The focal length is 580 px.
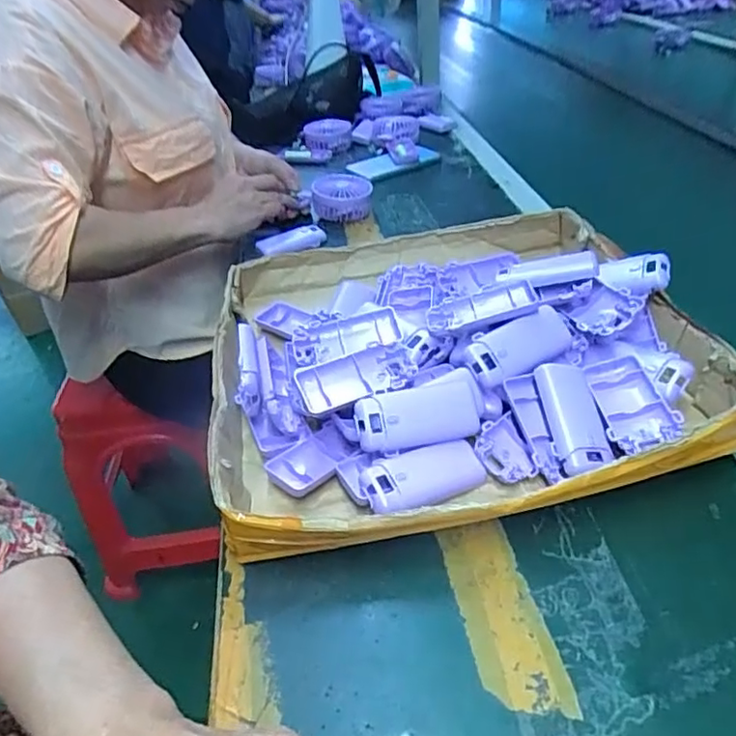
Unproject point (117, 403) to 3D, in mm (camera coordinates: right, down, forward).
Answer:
(-446, 63, 1041)

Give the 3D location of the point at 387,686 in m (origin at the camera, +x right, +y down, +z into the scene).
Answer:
(0.012, 0.188, 0.345)

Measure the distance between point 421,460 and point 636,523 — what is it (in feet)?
0.52

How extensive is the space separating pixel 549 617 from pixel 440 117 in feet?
3.75

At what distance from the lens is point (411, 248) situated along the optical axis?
2.285 feet

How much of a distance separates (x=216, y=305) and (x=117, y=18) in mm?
379

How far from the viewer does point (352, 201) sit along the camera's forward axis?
0.86 metres

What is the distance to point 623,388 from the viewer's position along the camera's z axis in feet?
1.58

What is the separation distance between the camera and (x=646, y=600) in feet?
1.22

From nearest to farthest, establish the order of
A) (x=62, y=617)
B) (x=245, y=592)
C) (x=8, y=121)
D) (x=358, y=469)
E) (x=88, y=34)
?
(x=62, y=617) < (x=245, y=592) < (x=358, y=469) < (x=8, y=121) < (x=88, y=34)

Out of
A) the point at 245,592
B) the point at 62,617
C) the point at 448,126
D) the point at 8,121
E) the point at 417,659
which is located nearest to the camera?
the point at 62,617

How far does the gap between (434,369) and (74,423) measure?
78.2 cm

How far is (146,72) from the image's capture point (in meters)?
0.76

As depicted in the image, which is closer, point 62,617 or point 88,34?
point 62,617

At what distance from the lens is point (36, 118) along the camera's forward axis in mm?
618

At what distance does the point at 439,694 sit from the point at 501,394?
0.23m

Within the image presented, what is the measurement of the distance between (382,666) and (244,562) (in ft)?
0.40

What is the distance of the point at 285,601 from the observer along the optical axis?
0.39 meters

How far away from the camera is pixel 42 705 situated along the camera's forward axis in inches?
9.85

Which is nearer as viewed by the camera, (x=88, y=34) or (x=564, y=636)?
(x=564, y=636)

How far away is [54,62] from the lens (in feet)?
2.04

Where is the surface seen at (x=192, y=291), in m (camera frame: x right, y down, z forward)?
(-0.265, -0.116, 0.883)

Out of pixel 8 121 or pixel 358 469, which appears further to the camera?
pixel 8 121
